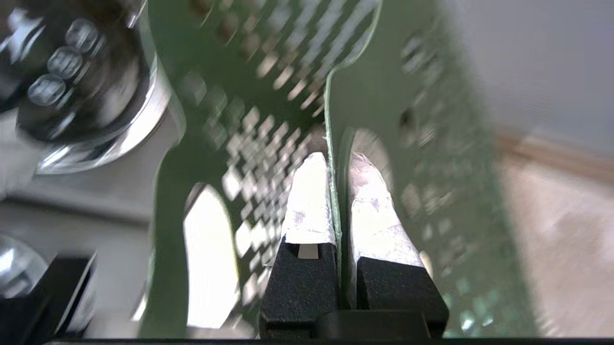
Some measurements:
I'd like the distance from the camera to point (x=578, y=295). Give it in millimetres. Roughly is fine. 613
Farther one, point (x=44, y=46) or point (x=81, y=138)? point (x=81, y=138)
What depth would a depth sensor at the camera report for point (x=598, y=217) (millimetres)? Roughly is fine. 621
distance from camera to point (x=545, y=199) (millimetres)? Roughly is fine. 673
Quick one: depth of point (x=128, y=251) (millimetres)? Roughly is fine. 1040
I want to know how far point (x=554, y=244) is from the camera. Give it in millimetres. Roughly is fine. 656
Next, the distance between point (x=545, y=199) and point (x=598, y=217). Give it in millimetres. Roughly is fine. 92
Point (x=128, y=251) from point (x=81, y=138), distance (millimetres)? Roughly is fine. 416
